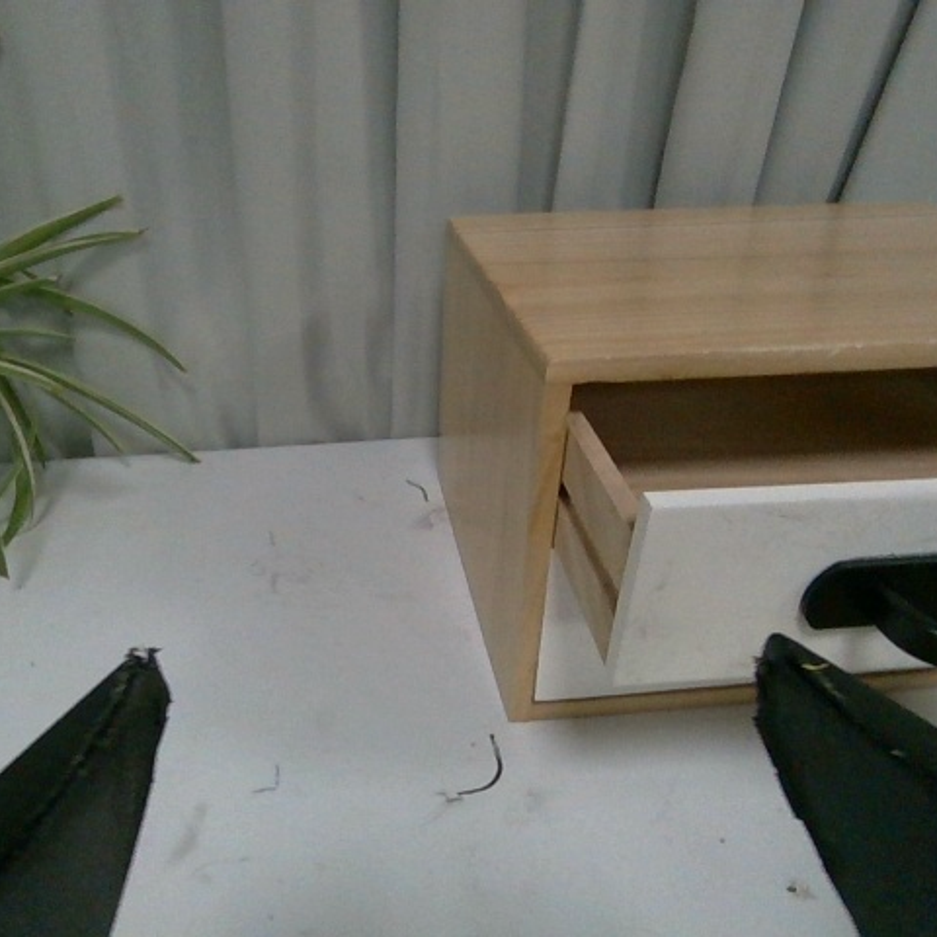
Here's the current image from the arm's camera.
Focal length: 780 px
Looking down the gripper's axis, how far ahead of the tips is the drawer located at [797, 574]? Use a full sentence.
The approach-axis offset between the TCP and the drawer located at [797, 574] is 13.1 cm.
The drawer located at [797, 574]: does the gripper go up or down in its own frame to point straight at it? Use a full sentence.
To aim directly at the drawer located at [797, 574], the end effector must shift, in its own frame, down.
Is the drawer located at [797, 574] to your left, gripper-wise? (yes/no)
no
